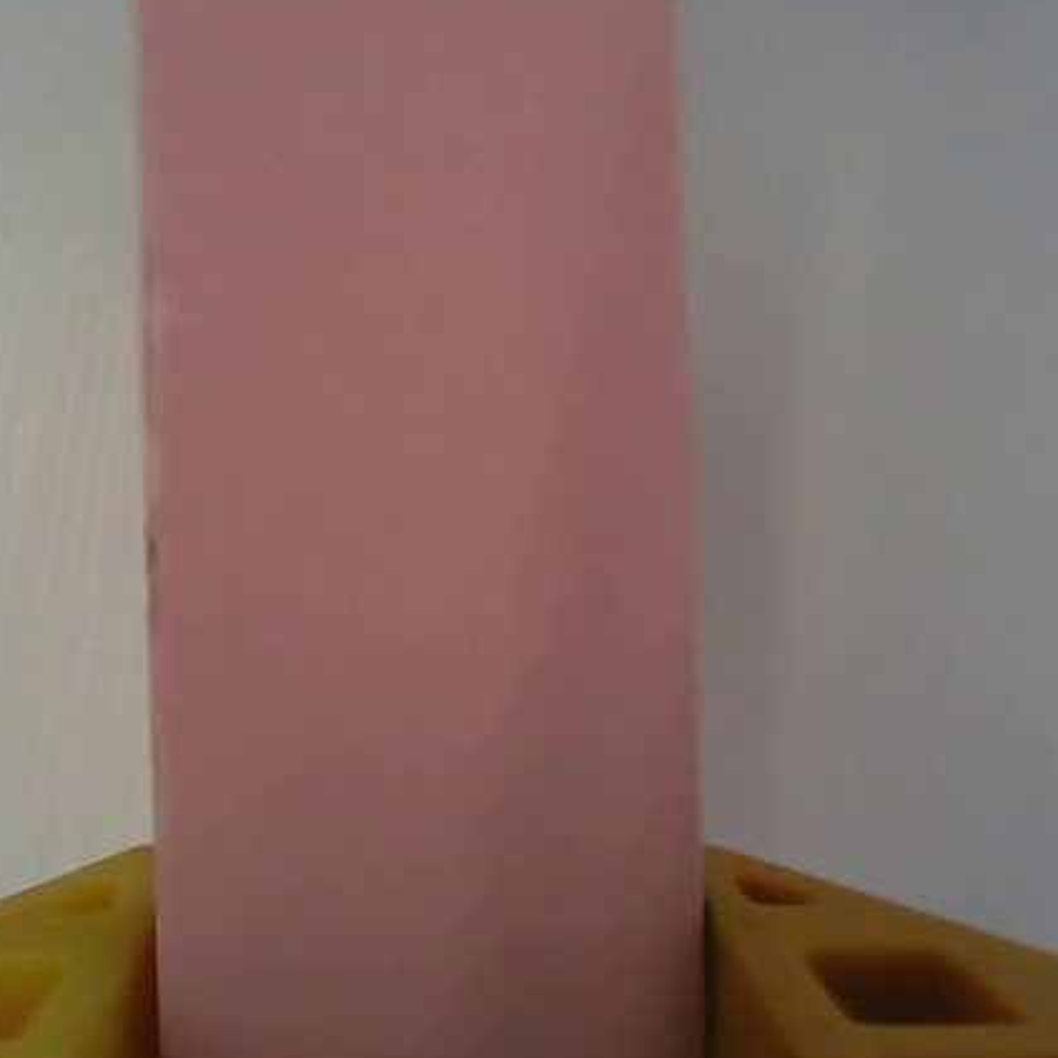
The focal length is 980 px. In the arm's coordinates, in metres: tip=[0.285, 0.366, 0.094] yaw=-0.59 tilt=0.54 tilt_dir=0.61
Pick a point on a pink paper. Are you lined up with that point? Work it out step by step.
Pink paper: pixel (432, 921)
Spot straight below the gripper: (439, 904)
Error right in the picture ≈ -0.005 m
Error up in the picture ≈ 0.005 m
Picture right, in the arm's axes = (cos(yaw), sin(yaw)) = (cos(-0.59), sin(-0.59)) = (0.831, -0.556)
Picture up, in the arm's axes = (-sin(yaw), cos(yaw)) = (0.556, 0.831)
Move = error right * picture right + error up * picture up = -0.005 * (0.831, -0.556) + 0.005 * (0.556, 0.831) = (-0.001, 0.007) m
New position = tip + move = (0.285, 0.366) + (-0.001, 0.007) = (0.284, 0.373) m
Length of the move = sqrt((-0.001)^2 + 0.007^2) = 0.007 m
Lined up (within 0.02 m)? 0.007 < 0.02, so yes
